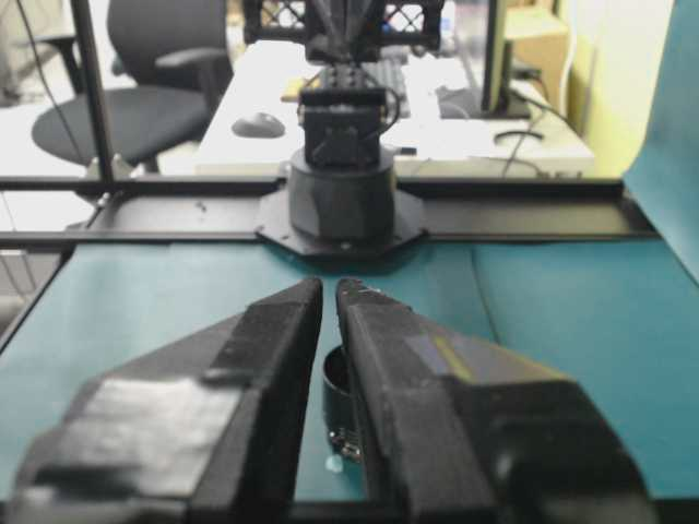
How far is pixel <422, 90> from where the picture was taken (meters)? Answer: The camera is separated from pixel <422, 90> by 1.6 meters.
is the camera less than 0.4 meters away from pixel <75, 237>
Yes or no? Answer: no
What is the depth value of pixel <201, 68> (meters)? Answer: From where the picture was taken, pixel <201, 68> is about 2.2 meters away.
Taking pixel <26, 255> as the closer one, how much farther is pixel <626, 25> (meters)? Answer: The range offset of pixel <626, 25> beyond pixel <26, 255> is 0.9 meters.
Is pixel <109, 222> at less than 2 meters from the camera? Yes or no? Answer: yes
